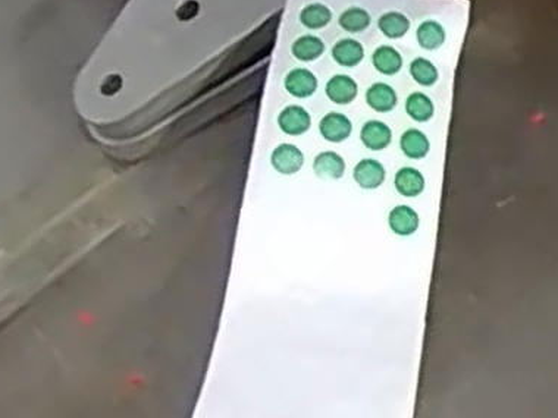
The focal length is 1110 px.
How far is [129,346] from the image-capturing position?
1.180 feet

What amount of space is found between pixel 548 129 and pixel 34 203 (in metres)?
0.177

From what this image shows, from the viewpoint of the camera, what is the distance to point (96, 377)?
357 millimetres

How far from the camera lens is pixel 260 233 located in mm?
345

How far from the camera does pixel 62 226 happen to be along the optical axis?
390 mm

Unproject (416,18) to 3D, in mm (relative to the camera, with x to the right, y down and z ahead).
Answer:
(45, -63, 366)

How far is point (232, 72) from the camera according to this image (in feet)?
1.276

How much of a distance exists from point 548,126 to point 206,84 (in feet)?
0.384

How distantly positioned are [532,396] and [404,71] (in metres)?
0.113

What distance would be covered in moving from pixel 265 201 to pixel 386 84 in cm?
5.5

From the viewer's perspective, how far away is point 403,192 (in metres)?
0.351

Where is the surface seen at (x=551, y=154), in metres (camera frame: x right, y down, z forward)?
(0.092, -0.019, 0.370)

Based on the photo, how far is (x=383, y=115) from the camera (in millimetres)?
357

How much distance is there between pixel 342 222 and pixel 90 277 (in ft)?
0.287

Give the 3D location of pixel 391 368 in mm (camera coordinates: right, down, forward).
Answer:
(33, 47, 327)

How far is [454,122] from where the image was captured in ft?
1.211

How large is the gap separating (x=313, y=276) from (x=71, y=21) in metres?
0.162

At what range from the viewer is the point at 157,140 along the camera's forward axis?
396 mm
